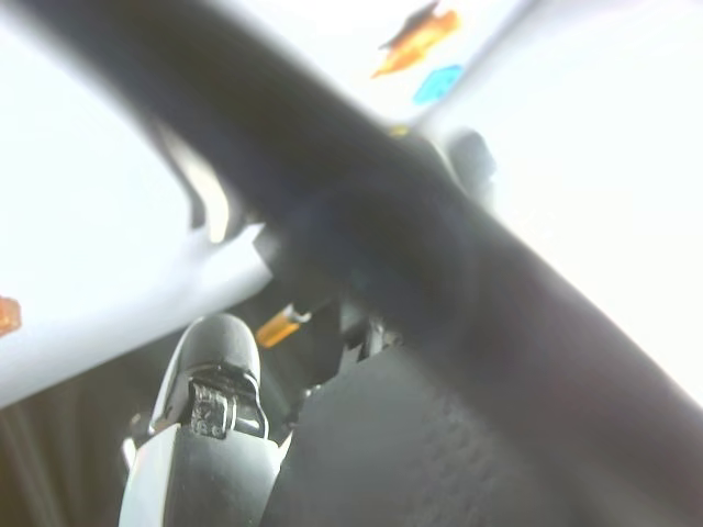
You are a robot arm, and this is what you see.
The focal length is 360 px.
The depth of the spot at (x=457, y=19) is 30cm.
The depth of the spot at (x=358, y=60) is 28cm.
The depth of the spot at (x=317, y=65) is 26cm.
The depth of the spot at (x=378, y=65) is 30cm.
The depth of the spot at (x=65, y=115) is 18cm.
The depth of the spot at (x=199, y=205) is 35cm.
